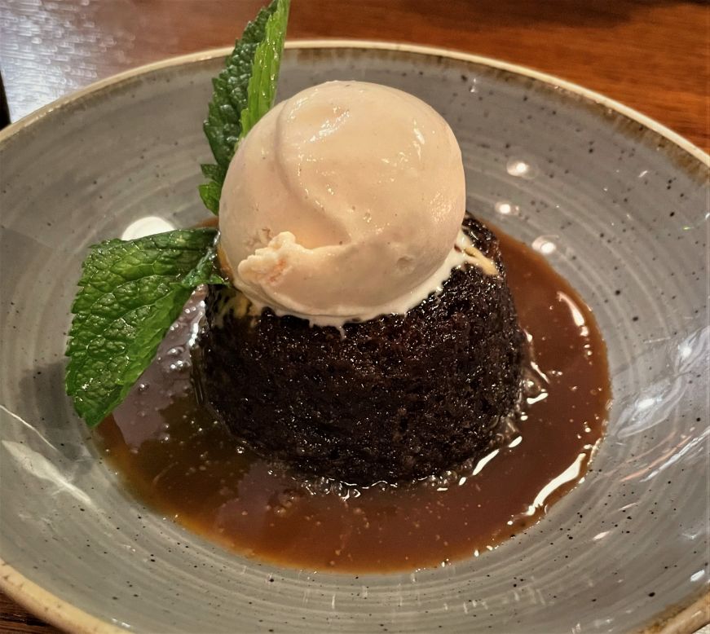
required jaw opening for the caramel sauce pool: 11 cm
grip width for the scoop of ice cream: 5 cm
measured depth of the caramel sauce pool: 24 cm
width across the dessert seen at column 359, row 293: 7 cm
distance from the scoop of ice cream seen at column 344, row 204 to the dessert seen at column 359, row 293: 2 cm
